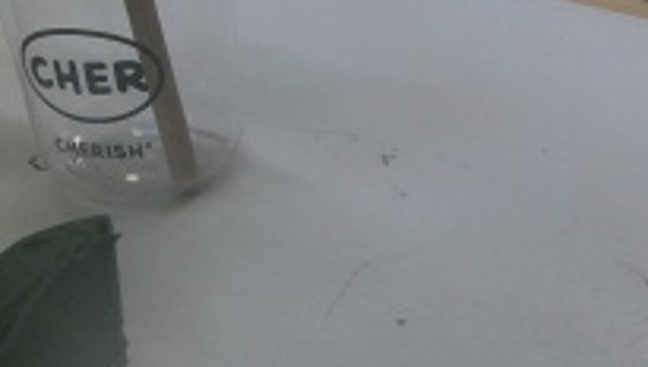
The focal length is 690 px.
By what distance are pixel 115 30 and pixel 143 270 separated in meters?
0.071

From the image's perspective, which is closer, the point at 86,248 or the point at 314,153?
the point at 86,248

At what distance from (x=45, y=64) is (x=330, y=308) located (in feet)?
0.365

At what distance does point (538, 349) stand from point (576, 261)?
0.042 metres

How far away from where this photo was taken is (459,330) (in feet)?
0.613

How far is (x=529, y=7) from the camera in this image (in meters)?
0.407

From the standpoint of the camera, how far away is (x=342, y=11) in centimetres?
40.2

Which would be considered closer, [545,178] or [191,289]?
[191,289]

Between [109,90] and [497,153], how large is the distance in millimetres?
144

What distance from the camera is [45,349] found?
0.074m

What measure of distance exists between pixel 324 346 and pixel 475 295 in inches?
1.89

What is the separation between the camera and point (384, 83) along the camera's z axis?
1.050 feet

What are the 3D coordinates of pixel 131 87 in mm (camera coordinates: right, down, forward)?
(-58, -29, 213)

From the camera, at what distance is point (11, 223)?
233 millimetres

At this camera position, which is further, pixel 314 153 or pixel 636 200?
pixel 314 153

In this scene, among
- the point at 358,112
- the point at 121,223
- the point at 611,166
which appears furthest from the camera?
the point at 358,112

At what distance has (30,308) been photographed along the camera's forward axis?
0.071 meters

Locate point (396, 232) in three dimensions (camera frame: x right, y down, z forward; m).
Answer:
(0.024, 0.016, 0.224)

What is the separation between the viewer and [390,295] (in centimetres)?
19.9

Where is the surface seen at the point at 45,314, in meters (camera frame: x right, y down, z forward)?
(-0.029, 0.014, 0.074)

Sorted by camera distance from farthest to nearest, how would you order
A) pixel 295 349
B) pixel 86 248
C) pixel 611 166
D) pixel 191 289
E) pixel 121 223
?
pixel 611 166
pixel 121 223
pixel 191 289
pixel 295 349
pixel 86 248

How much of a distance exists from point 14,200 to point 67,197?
0.058 feet

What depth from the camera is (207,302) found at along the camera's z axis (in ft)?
0.652
